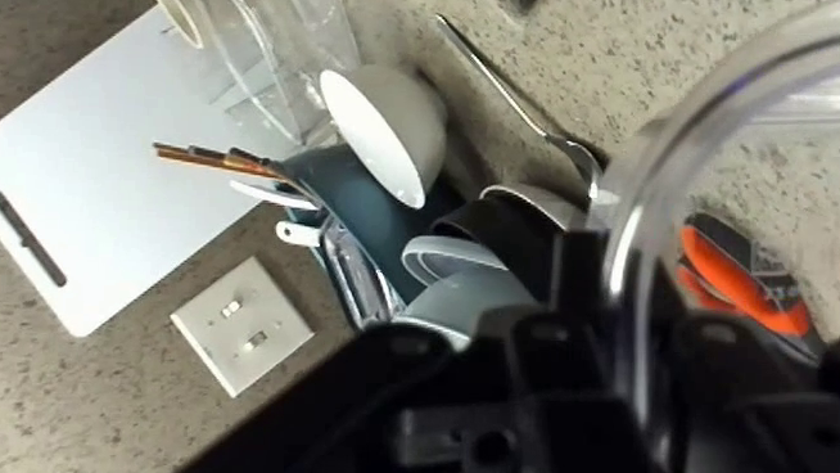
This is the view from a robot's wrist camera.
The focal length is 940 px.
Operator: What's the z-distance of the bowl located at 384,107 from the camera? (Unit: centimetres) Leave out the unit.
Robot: 67.3
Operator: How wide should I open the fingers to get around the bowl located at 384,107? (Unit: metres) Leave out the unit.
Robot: 0.100
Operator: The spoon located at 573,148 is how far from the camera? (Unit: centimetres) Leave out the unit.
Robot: 56.8
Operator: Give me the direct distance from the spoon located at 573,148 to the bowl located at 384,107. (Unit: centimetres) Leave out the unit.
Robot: 16.3
